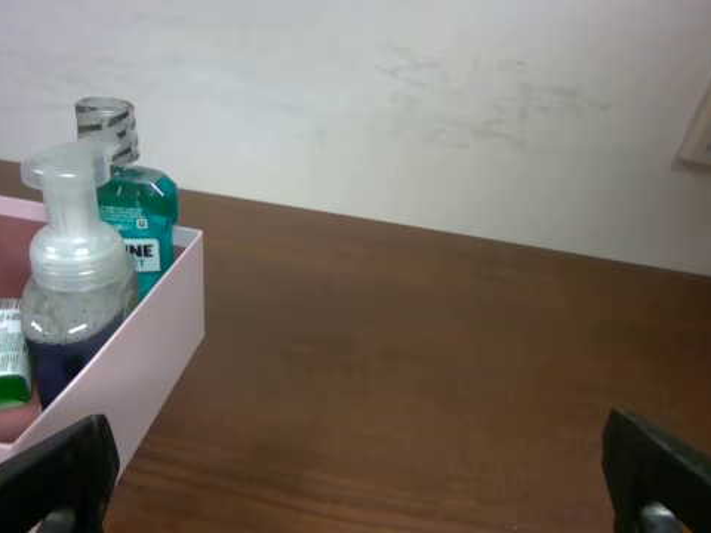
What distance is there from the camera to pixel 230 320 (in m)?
0.399

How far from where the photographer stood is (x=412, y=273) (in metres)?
0.517

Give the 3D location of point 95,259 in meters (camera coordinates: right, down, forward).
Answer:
(-0.124, -0.003, 0.226)

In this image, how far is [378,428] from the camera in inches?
12.61

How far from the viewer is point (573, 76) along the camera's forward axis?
527 mm

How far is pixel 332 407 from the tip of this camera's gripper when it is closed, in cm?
24.4

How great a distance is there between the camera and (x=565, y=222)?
61.2 centimetres

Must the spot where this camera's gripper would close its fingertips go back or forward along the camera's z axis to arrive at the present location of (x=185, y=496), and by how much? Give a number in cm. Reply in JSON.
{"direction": "forward", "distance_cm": 16.4}

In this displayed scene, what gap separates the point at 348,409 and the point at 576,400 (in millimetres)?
181

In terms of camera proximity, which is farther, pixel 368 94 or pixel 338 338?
pixel 368 94

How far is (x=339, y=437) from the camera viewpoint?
1.015 ft

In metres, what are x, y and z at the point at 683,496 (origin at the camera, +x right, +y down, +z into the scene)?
(0.050, 0.035, 0.073)

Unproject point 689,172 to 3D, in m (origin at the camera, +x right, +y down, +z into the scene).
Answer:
(0.393, -0.111, 0.567)

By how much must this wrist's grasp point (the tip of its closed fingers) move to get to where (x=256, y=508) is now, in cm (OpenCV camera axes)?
(-5.1, 9.7, 16.4)

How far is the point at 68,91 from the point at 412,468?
0.588 m

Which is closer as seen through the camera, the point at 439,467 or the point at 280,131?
the point at 439,467

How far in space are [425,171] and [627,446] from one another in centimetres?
52.9

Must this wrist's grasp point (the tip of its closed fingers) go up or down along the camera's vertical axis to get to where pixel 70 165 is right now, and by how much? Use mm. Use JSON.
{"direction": "up", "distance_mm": 79}

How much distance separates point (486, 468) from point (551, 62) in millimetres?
431

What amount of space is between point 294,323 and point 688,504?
0.350m

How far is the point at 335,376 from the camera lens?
0.357 meters

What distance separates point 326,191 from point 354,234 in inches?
3.03

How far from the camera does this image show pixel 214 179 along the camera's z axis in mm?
621

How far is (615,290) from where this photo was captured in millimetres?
548

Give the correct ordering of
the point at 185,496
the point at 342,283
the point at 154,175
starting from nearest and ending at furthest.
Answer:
1. the point at 185,496
2. the point at 154,175
3. the point at 342,283

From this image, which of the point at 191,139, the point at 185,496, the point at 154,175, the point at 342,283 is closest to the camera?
the point at 185,496

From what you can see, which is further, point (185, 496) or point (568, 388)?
point (568, 388)
